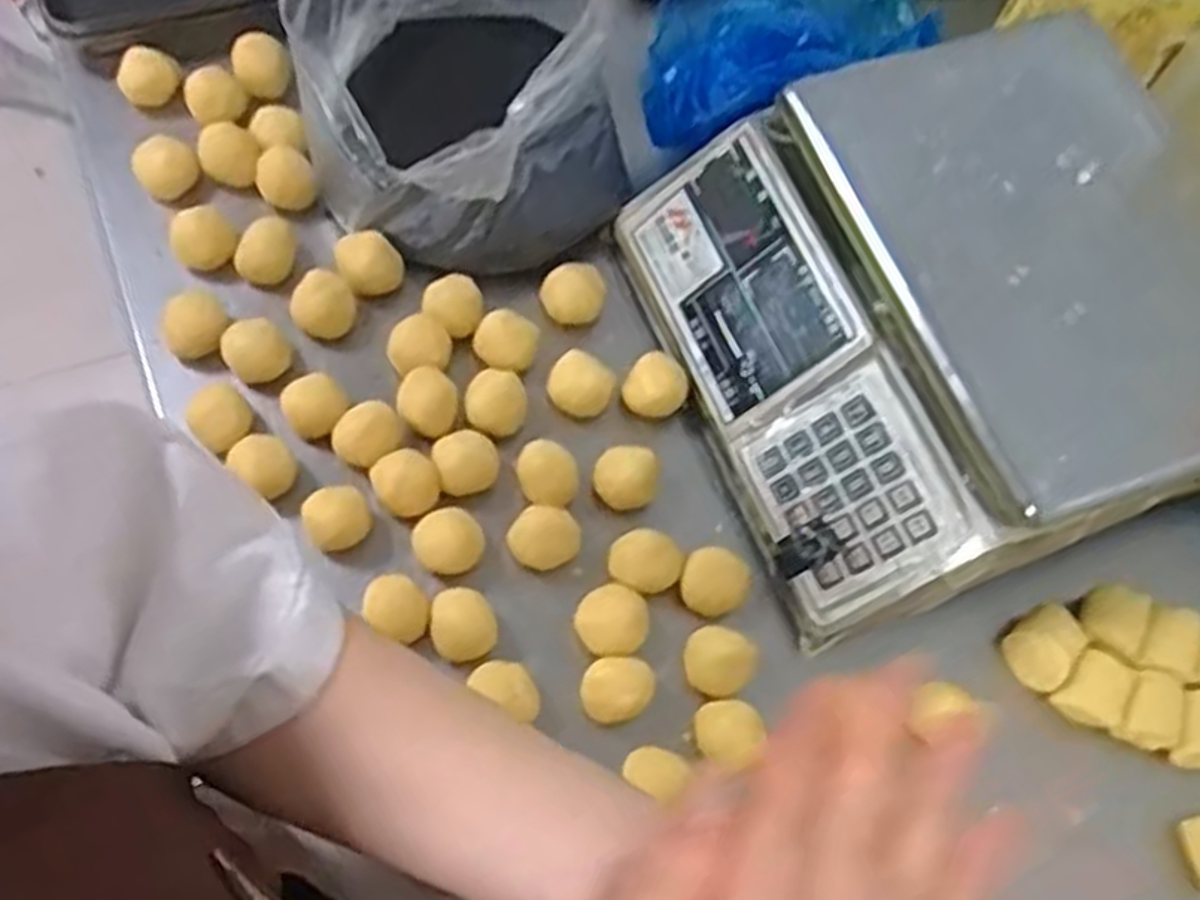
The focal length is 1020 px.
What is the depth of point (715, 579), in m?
0.627
